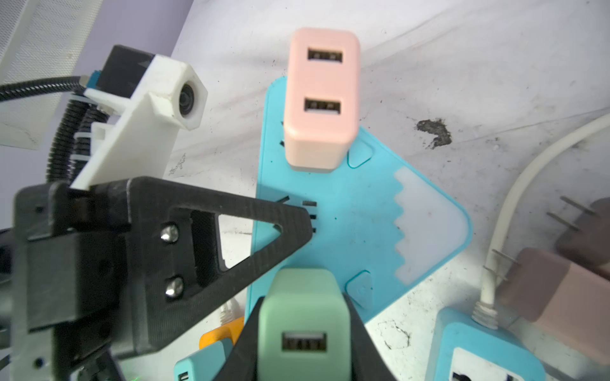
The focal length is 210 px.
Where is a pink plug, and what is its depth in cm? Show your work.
Pixel: (321, 98)
Edges: (285, 97), (359, 103)
Apparent size = sqrt((359 - 285)^2 + (103 - 97)^2) = 74 px
True size ≈ 2.5 cm
Depth = focal length * true size / apparent size = 210 * 2.5 / 74 = 7.1 cm
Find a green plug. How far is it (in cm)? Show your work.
Pixel: (304, 330)
Edges: (258, 324), (350, 324)
Apparent size = 350 - 258 = 92 px
True size ≈ 2.5 cm
Depth = focal length * true size / apparent size = 210 * 2.5 / 92 = 5.7 cm
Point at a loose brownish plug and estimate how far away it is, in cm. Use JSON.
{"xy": [544, 286], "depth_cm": 12.8}
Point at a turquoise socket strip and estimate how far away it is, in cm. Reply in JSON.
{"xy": [350, 214], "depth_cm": 10.9}
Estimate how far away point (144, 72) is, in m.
0.121
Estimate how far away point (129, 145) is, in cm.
11.4
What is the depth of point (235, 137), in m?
0.316
